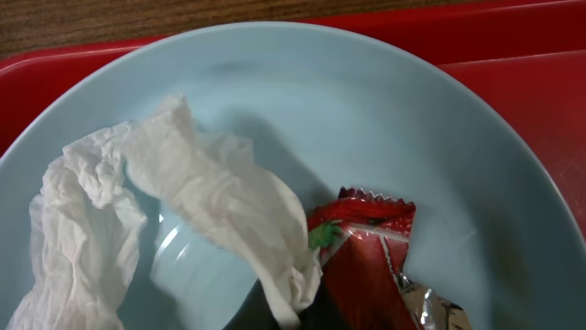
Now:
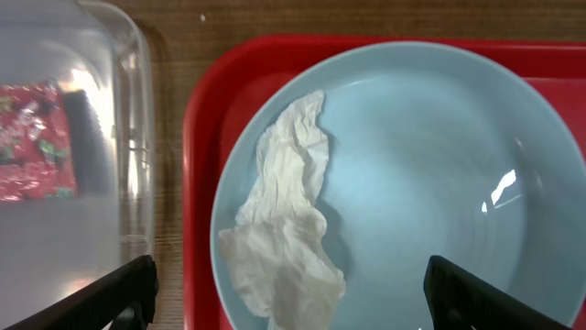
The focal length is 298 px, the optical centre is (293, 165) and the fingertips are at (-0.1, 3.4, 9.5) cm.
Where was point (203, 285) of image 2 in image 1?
out of view
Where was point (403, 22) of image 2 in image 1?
[250, 11]
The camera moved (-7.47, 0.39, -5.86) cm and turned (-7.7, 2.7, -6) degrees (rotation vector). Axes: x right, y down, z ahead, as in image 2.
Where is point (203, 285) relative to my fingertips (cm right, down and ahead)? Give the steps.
Same point in image 1: out of view, so can't triangulate
Depth ≈ 15.4 cm
Right of the camera = (x - centre x) * depth / focal length = (203 - 293) * 15.4 / 298 = -4.7 cm
Down from the camera = (y - centre y) * depth / focal length = (285 - 165) * 15.4 / 298 = 6.2 cm
From the fingertips = (right, down, depth) - fingertips = (-4.7, 6.2, 15.4) - (-0.1, 3.4, 9.5) = (-4.6, 2.8, 5.9) cm
Would the fingertips close on that exact spot? no
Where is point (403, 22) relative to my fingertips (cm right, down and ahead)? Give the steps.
Same point in image 1: (250, 11)
Lens distortion: small
Without the rotation = (250, 11) rotated by (7.7, -2.7, 6) degrees = (251, -50)
Shift in x = 251 - 403 = -152 px
Pixels from centre = 251 - 293 = -42 px
Depth = (focal length * move right - pixels from centre * move ahead) / shift = (298 * (-7.47) - (-42) * (-5.86)) / (-152) = (-2226.06 - 246.12) / (-152) = -2472.18 / (-152) = 16.3 cm
Right of the camera = (x - centre x) * depth / focal length = (403 - 293) * 16.3 / 298 = 6.0 cm
Down from the camera = (y - centre y) * depth / focal length = (22 - 165) * 16.3 / 298 = -7.8 cm
From the fingertips = (right, down, depth) - fingertips = (6.0, -7.8, 16.3) - (-0.1, 3.4, 9.5) = (6.1, -11.2, 6.8) cm
Would the fingertips close on that exact spot? no
